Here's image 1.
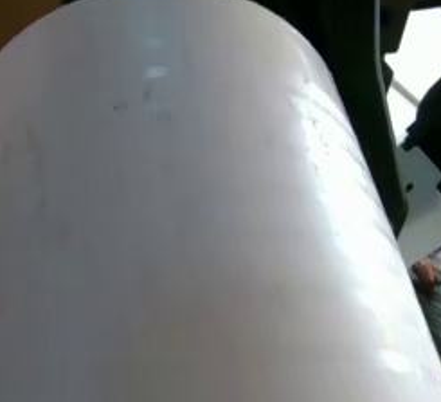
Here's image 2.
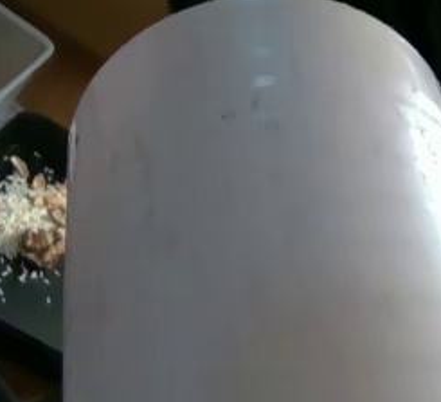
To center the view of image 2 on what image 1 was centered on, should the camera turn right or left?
Right

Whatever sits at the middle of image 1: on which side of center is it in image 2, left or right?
Right

